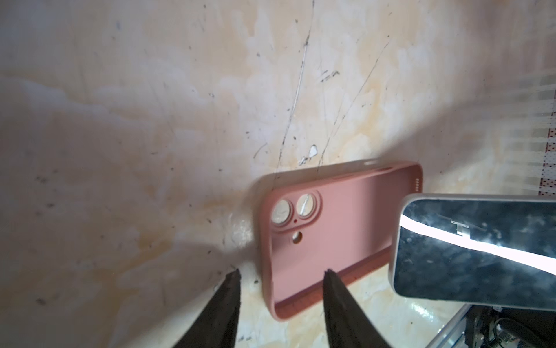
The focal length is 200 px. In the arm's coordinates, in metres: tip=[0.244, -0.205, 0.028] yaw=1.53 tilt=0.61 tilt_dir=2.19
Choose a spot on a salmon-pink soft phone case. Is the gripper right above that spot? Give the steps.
Salmon-pink soft phone case: pixel (338, 236)
Where the gripper would land: (264, 266)
Gap right in the picture ≈ 0.060 m
Gap up in the picture ≈ 0.003 m
Picture right, in the arm's axes = (cos(yaw), sin(yaw)) = (cos(1.53), sin(1.53)) = (0.041, 0.999)
Picture up, in the arm's axes = (-sin(yaw), cos(yaw)) = (-0.999, 0.041)
Move = gap right · picture right + gap up · picture up = 0.060 · (0.041, 0.999) + 0.003 · (-0.999, 0.041) = (-0.001, 0.060) m
Target = tip + move = (0.244, -0.205) + (-0.001, 0.060) = (0.243, -0.145) m
Distance to move = √((-0.001)² + 0.060²) = 0.060 m
Lined up (within 0.02 m)? 0.060 ≥ 0.02, so no
